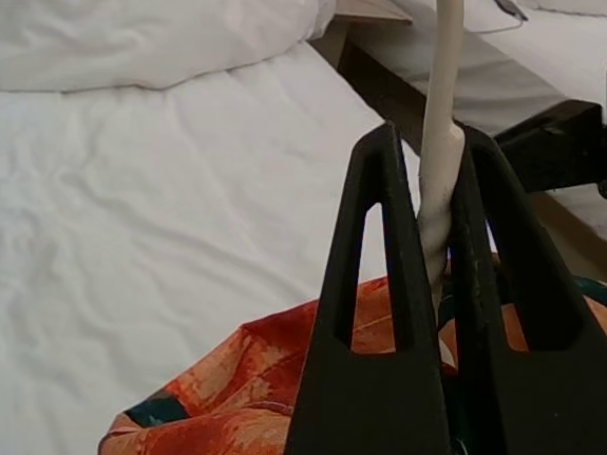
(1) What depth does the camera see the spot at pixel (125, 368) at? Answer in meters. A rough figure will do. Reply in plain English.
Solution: From the viewpoint of this photo, the spot at pixel (125, 368) is 0.57 m away.
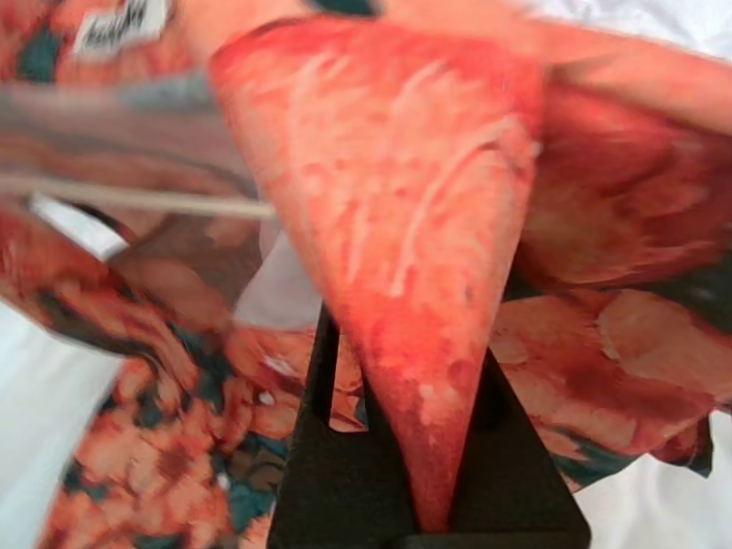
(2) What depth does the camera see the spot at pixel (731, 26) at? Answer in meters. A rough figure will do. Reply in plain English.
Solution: From the viewpoint of this photo, the spot at pixel (731, 26) is 0.55 m away.
